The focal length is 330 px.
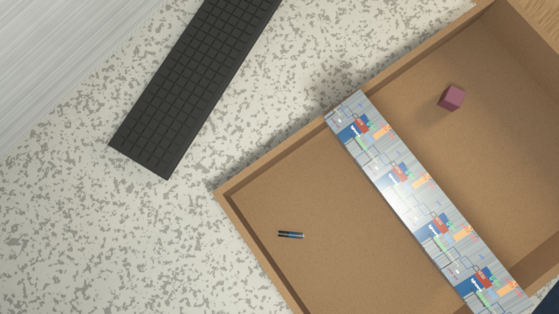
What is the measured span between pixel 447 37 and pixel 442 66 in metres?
0.053

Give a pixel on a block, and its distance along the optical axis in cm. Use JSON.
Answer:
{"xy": [452, 98], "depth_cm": 58.3}

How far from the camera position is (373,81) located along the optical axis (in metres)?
0.549

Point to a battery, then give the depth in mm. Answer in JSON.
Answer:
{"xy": [291, 234], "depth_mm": 573}

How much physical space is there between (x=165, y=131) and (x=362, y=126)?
368 mm

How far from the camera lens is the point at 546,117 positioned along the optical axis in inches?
23.72

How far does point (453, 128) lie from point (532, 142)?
13.8 cm

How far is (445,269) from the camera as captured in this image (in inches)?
15.14

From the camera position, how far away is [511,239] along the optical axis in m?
0.570

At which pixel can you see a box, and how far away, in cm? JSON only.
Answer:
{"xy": [424, 209], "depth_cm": 39.2}

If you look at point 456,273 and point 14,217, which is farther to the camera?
point 14,217

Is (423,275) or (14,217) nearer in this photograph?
(423,275)

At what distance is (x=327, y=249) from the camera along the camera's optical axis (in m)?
0.577

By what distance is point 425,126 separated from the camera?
607mm

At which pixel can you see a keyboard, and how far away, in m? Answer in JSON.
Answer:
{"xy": [191, 82], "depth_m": 0.621}

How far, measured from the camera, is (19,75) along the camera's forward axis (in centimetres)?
53.5

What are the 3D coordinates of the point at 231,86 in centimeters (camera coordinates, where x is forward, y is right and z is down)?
(63.5, -9.1, -13.4)

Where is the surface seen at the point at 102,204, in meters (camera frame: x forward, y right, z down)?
(0.606, -0.322, 0.086)

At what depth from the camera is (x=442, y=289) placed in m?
0.560

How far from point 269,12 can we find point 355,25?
0.170 meters
